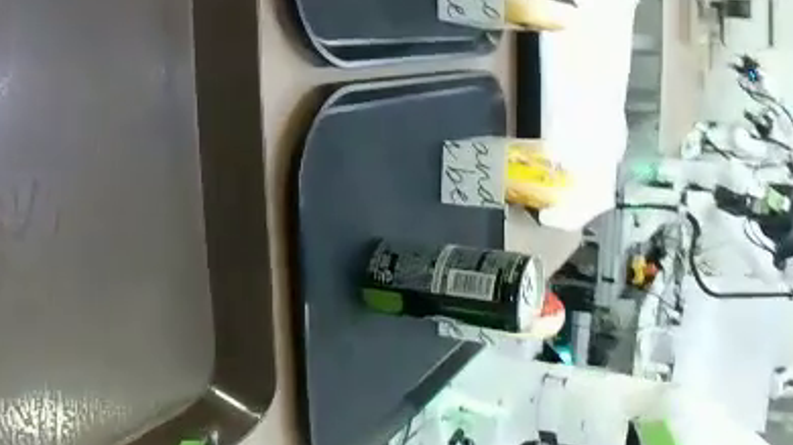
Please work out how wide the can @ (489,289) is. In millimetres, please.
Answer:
46 millimetres
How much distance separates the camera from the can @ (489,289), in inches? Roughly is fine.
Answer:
17 inches
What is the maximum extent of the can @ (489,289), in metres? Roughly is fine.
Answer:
0.12 metres
